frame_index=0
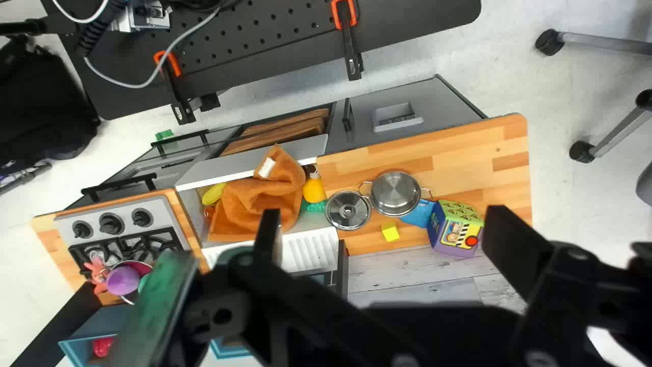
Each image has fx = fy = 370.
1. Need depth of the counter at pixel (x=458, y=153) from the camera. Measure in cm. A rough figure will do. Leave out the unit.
72
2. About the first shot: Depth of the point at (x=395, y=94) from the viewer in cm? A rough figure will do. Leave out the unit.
110
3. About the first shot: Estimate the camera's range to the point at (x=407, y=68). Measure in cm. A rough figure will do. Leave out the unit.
124
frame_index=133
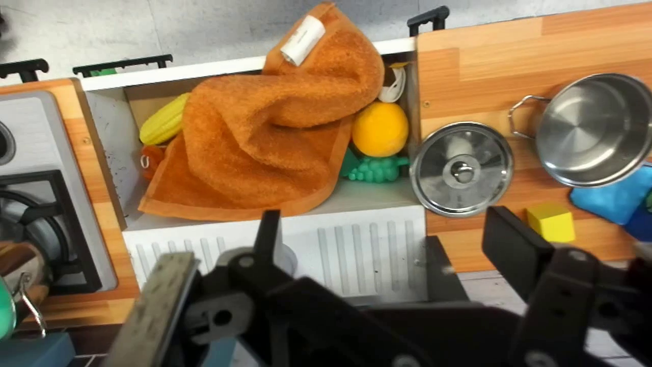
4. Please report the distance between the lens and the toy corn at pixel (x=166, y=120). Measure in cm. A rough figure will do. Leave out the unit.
42
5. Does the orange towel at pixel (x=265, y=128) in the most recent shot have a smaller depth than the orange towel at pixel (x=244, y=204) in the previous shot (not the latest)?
Yes.
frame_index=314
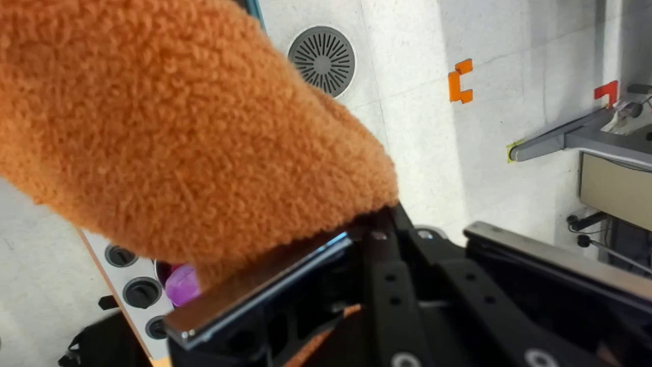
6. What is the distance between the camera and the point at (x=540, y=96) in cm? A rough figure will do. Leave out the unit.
157
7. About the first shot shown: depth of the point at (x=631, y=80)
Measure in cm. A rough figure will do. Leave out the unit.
116
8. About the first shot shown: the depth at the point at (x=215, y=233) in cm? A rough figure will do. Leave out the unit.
88
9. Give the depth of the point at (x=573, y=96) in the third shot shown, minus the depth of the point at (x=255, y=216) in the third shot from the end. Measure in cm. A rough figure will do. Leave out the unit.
77
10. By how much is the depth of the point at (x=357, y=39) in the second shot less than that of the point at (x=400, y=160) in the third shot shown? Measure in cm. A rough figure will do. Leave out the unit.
112
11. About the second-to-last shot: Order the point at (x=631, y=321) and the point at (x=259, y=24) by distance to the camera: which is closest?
point at (x=631, y=321)
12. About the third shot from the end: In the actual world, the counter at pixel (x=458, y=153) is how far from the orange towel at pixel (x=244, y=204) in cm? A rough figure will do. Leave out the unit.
45
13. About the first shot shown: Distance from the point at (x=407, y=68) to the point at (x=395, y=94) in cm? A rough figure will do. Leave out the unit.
19
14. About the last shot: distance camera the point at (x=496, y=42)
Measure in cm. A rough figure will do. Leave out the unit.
141
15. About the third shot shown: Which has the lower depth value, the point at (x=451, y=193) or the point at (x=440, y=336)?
point at (x=440, y=336)
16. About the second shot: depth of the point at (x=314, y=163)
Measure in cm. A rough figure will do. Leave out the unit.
39
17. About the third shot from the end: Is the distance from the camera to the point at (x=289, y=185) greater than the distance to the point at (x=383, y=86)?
No.
